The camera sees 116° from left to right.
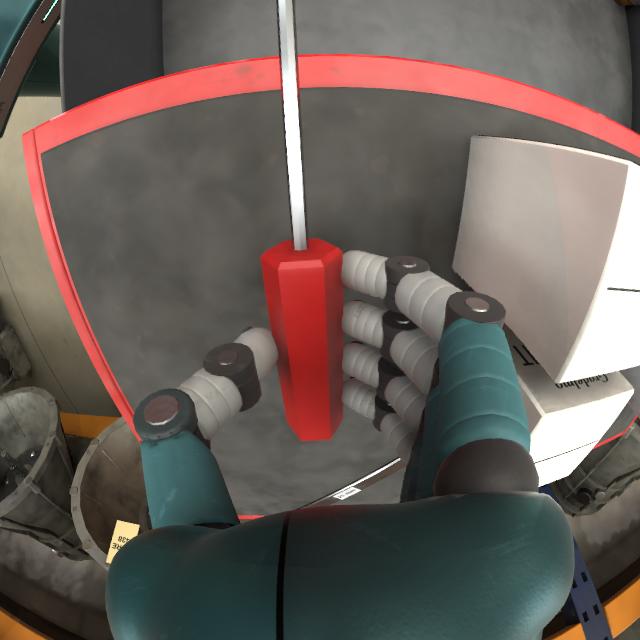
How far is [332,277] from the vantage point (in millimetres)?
113

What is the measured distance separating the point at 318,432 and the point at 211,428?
0.07 m

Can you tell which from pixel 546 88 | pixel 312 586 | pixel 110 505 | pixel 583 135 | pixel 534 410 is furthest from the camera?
pixel 110 505

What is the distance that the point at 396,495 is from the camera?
1.142 ft

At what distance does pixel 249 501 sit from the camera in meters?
0.33

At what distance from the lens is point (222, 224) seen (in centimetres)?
16.4

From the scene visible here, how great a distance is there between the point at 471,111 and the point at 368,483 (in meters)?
0.35

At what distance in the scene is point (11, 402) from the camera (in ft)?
2.05

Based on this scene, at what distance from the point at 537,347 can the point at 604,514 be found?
221.8 centimetres

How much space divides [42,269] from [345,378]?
165.9 centimetres

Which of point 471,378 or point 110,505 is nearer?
point 471,378

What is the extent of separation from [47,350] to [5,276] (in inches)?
19.94

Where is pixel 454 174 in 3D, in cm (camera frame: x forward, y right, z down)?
(15.5, 7.6, -8.3)

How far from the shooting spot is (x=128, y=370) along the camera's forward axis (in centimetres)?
21.5

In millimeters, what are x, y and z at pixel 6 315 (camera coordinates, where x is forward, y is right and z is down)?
(1210, -1862, -27)

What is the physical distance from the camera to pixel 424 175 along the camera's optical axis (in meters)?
0.15

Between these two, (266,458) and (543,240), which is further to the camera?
(266,458)

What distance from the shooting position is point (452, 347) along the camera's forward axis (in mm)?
69

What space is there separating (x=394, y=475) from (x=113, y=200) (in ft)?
1.18

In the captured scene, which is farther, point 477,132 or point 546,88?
point 546,88

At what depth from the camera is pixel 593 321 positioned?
0.08 m

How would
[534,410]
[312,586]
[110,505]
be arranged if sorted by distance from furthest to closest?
[110,505]
[534,410]
[312,586]

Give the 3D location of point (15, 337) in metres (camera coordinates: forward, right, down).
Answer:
(1.257, -1.821, 0.105)
